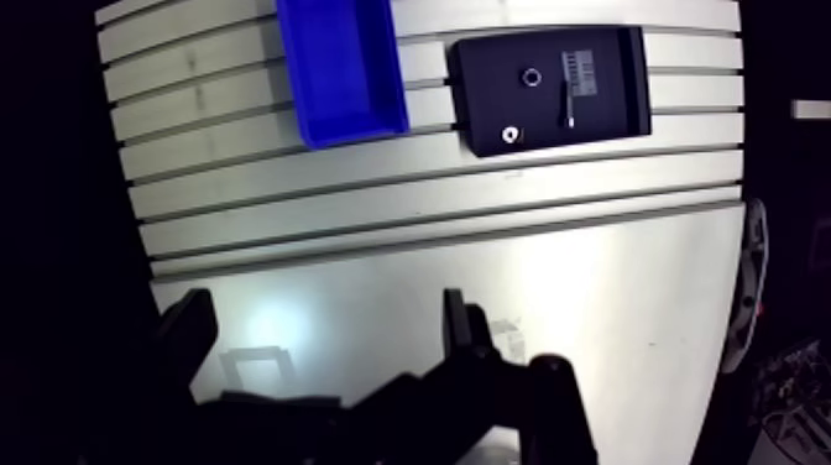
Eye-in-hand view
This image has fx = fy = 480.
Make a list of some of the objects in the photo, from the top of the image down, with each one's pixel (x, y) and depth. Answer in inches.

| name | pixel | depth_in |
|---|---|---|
| blue plastic bin | [345, 78] | 18.6 |
| metal ring | [532, 78] | 18.7 |
| black plastic tray | [539, 89] | 18.9 |

